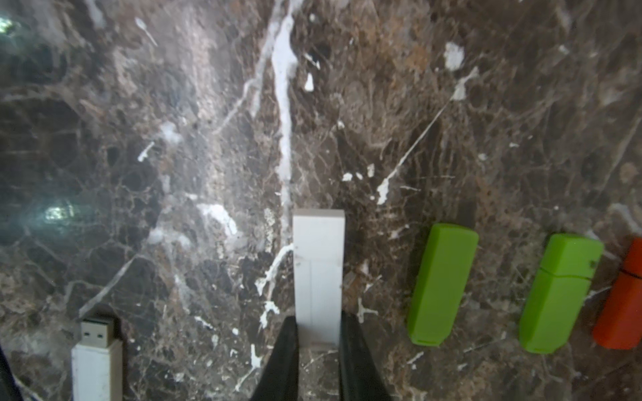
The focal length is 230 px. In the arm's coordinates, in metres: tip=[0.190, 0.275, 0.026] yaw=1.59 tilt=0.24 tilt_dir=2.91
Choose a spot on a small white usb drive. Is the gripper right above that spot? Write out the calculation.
Small white usb drive: at (97, 354)
Spot straight below the gripper: (322, 327)
Offset right in the picture ~ -0.108 m
Offset up in the picture ~ -0.023 m
Picture right, in the arm's axes = (cos(yaw), sin(yaw)) = (cos(1.59), sin(1.59)) = (-0.019, 1.000)
Picture up, in the arm's axes = (-sin(yaw), cos(yaw)) = (-1.000, -0.019)
Move = offset right * picture right + offset up * picture up = -0.108 * (-0.019, 1.000) + (-0.023) * (-1.000, -0.019) = (0.025, -0.108) m
Goal = tip + move = (0.190, 0.275) + (0.025, -0.108) = (0.215, 0.167) m
Distance to move = sqrt(0.025**2 + (-0.108)**2) = 0.111 m
Lined up (within 0.02 m)? 0.111 >= 0.02, so no
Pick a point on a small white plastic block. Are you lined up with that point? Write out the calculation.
Small white plastic block: at (319, 226)
Spot straight below the gripper: (322, 327)
Offset right in the picture ~ -0.002 m
Offset up in the picture ~ 0.045 m
Picture right, in the arm's axes = (cos(yaw), sin(yaw)) = (cos(1.59), sin(1.59)) = (-0.019, 1.000)
Picture up, in the arm's axes = (-sin(yaw), cos(yaw)) = (-1.000, -0.019)
Move = offset right * picture right + offset up * picture up = -0.002 * (-0.019, 1.000) + 0.045 * (-1.000, -0.019) = (-0.045, -0.003) m
Goal = tip + move = (0.190, 0.275) + (-0.045, -0.003) = (0.145, 0.272) m
Distance to move = sqrt((-0.045)**2 + (-0.003)**2) = 0.045 m
Lined up (within 0.02 m)? 0.045 >= 0.02, so no
